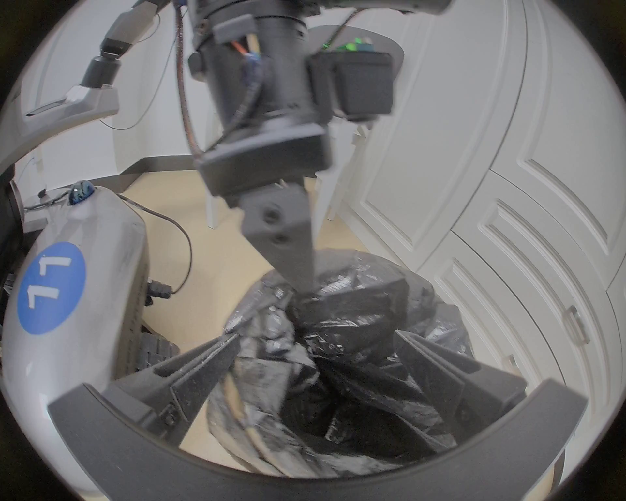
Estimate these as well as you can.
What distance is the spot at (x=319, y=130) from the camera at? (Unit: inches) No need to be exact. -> about 2 in
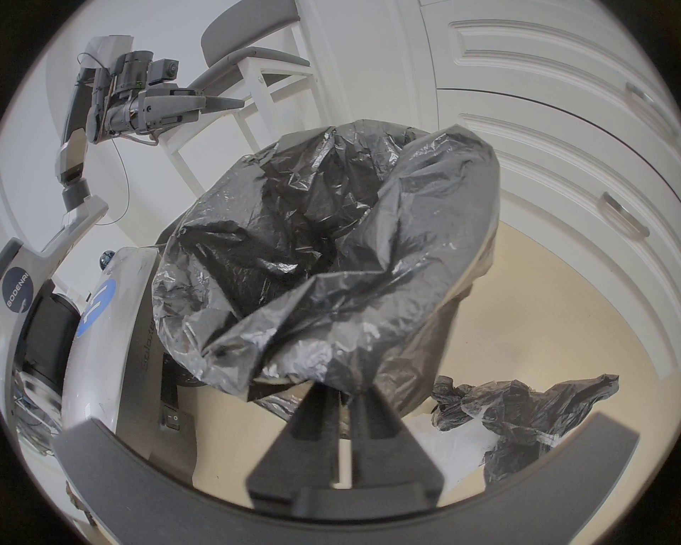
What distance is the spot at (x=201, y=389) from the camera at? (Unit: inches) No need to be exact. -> about 11 in
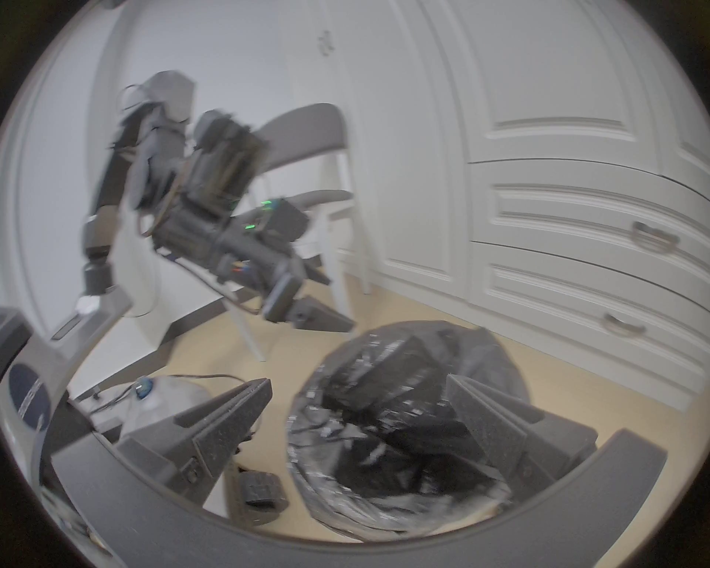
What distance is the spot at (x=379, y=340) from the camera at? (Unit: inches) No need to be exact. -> about 9 in
